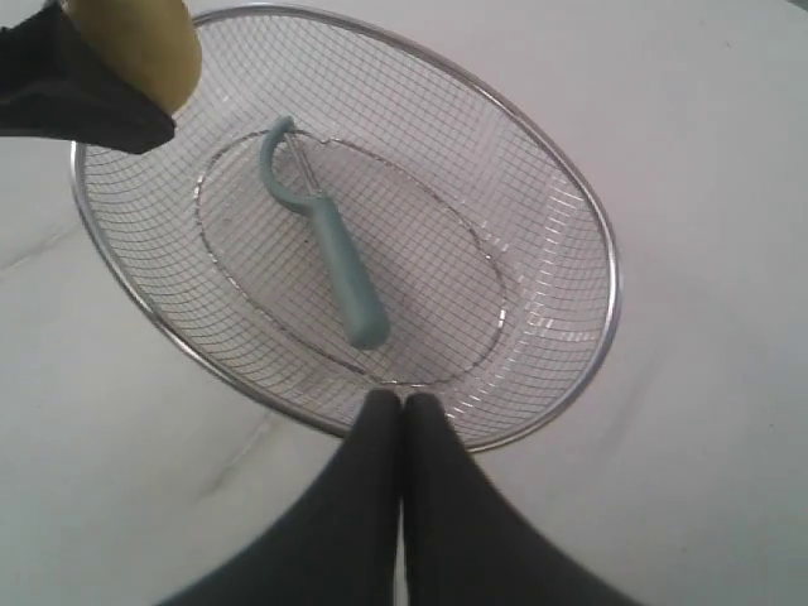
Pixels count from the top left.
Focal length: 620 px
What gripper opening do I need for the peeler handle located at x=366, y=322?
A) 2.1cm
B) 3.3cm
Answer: A
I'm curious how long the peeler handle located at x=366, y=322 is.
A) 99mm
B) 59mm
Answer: A
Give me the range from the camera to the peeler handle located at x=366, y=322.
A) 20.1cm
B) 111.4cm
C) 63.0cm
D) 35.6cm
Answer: D
